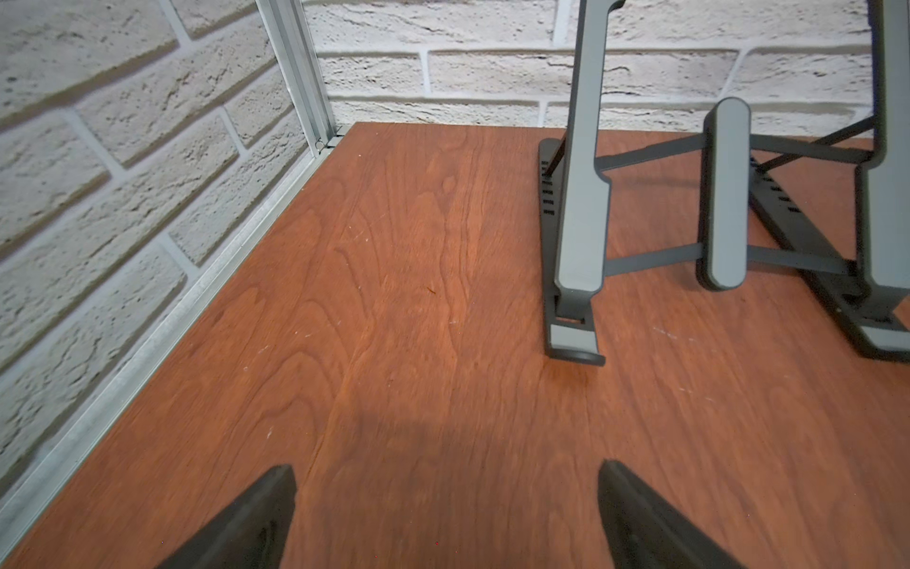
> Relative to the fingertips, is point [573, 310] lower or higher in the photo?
higher
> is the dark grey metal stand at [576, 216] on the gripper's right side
yes
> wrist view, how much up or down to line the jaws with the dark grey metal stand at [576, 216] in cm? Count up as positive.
3.8
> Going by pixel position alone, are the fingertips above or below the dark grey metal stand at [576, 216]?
below
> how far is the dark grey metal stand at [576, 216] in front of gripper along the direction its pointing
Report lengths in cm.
13.3
